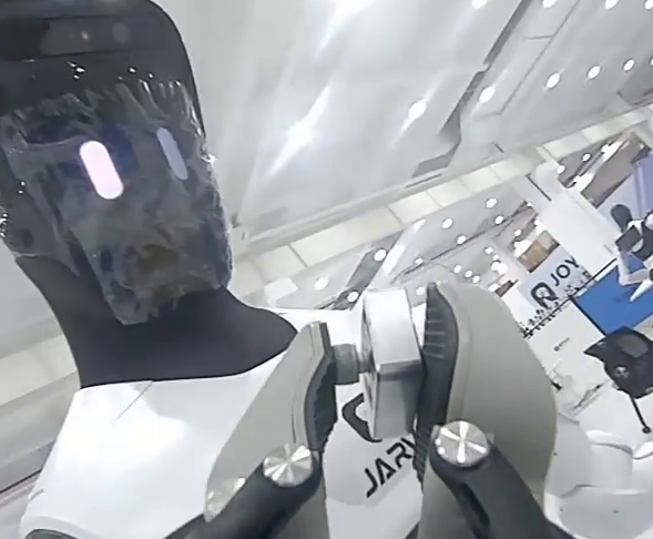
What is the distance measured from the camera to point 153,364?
0.359 metres

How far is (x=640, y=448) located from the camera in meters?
0.573

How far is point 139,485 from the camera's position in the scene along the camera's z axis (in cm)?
28.8

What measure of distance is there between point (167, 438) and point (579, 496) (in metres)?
0.500

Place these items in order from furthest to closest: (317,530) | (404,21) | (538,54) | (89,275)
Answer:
(538,54)
(404,21)
(89,275)
(317,530)

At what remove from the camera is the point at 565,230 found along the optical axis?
17.480 feet

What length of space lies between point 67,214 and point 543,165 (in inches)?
266.92

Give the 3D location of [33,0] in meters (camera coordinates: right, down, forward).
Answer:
(-0.176, -0.163, 0.340)

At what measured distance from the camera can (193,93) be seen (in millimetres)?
411

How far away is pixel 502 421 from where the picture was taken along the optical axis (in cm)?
9.6

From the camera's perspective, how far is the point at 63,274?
37.2cm

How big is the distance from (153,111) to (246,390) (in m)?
0.198

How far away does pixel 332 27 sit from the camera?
13.232 ft

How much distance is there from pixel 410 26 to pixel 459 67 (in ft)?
3.082

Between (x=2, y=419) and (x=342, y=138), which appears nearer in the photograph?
(x=2, y=419)

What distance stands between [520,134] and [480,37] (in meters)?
1.996

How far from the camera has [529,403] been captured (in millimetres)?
97

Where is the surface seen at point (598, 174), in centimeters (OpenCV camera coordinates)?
(329.9, -112.6, 621.8)

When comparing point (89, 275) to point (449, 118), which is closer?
point (89, 275)

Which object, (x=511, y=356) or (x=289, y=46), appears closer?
(x=511, y=356)

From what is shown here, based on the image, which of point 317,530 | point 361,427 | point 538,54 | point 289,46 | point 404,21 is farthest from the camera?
point 538,54

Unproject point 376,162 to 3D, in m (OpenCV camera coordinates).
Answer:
(0.590, -1.082, 5.537)

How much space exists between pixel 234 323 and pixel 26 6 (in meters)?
0.236
